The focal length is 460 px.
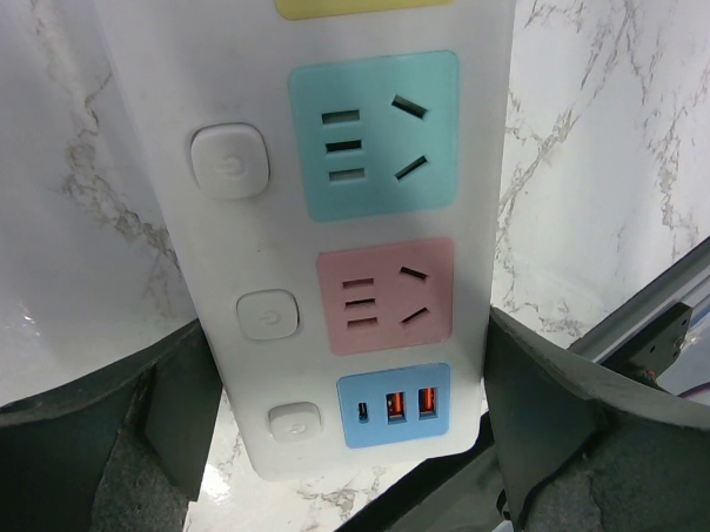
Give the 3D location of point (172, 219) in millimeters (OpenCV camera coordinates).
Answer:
(-40, -10, 100)

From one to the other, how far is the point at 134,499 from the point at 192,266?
0.160 feet

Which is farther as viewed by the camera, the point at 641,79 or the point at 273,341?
the point at 641,79

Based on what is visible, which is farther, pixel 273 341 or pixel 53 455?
pixel 273 341

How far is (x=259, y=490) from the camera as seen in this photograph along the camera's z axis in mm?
203

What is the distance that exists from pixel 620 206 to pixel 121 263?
0.820ft

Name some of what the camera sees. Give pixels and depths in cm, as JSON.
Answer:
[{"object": "blue USB panel", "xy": [392, 408], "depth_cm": 14.1}]

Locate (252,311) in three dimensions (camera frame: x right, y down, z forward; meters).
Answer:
(-0.026, 0.011, 0.115)

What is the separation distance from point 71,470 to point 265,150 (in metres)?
0.064

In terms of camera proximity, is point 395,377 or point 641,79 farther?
point 641,79

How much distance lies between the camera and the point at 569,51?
0.181 meters

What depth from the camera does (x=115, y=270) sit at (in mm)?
128

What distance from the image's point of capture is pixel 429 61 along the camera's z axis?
8.9 centimetres

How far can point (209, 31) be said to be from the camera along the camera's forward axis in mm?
82

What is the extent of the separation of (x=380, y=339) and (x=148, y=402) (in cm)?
5.8

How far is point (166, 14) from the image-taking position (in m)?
0.080

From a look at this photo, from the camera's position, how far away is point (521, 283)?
23.7cm

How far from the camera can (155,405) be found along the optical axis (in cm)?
9.5
